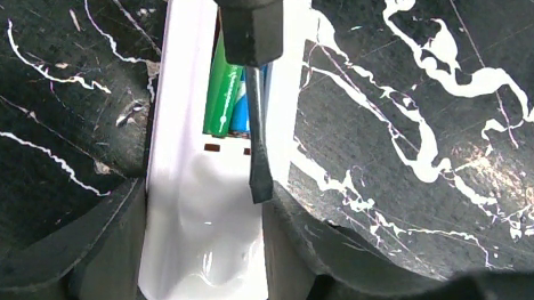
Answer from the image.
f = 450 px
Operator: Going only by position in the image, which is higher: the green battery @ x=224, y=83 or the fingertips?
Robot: the green battery @ x=224, y=83
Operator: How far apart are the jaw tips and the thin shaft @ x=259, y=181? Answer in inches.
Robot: 0.9 inches
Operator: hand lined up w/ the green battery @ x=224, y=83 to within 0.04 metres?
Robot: yes
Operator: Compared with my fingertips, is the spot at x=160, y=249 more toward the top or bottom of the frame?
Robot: bottom
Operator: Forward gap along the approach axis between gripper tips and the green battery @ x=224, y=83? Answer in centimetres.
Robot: 2.5 centimetres
